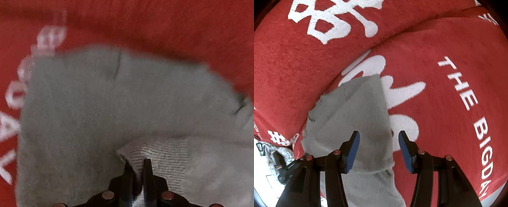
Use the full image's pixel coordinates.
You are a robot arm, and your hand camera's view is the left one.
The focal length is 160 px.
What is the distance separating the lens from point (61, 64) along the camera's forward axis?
0.177 m

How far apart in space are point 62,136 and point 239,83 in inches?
11.23

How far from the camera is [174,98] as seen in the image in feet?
0.670

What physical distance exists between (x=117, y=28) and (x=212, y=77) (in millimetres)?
175

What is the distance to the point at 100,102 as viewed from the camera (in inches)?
6.86

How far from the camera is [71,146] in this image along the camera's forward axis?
0.150m

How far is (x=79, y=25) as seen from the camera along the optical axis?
0.211 m

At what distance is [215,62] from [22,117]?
0.860ft

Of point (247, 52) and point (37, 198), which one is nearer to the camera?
point (37, 198)

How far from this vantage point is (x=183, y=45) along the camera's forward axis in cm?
19.7

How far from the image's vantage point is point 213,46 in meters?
0.178

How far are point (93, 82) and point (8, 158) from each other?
0.135 m

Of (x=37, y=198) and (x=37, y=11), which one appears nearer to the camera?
(x=37, y=198)

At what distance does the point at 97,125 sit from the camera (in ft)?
0.541

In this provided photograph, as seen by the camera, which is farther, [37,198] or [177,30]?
[177,30]

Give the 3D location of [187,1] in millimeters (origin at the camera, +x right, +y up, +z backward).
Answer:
(60, 106, -131)

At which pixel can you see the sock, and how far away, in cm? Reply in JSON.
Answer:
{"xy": [86, 107], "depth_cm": 16.8}

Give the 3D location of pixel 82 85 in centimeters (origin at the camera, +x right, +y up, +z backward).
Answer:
(-5.1, 2.1, -17.5)
